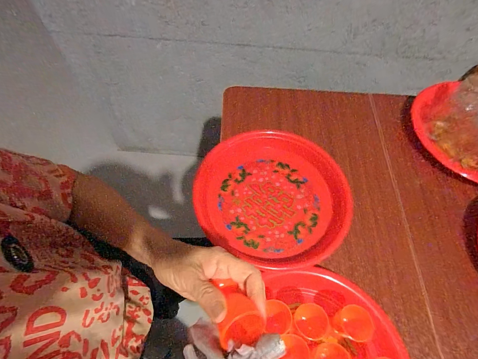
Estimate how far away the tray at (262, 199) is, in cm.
42.8
